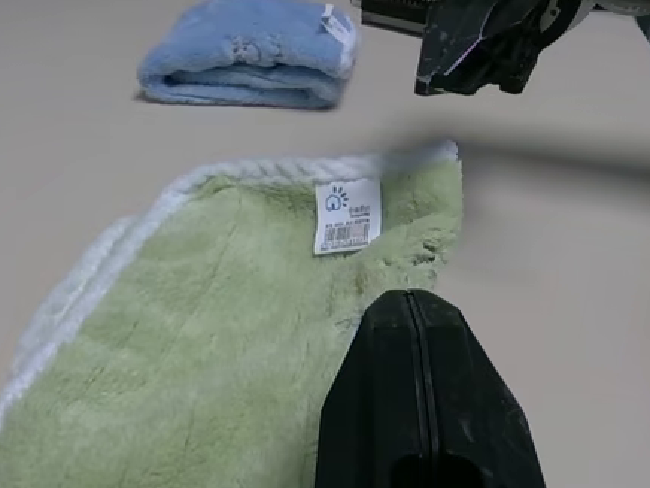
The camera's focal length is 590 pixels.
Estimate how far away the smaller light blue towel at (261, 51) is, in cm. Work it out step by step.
True size ≈ 15.5 cm
Edges: (155, 47), (354, 55)
Size in the image = √((354 − 155)² + (55 − 47)²) = 199 px
Distance from the camera = focal length × true size / size in the image = 590 × 15.5 / 199 = 46.0 cm
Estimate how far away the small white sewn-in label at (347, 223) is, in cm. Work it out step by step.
True size ≈ 2.8 cm
Edges: (347, 182), (347, 251)
Size in the image = 251 − 182 = 69 px
Distance from the camera = focal length × true size / size in the image = 590 × 2.8 / 69 = 23.9 cm
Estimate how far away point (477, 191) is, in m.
0.375
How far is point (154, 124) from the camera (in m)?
0.435
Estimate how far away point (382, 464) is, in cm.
7.9
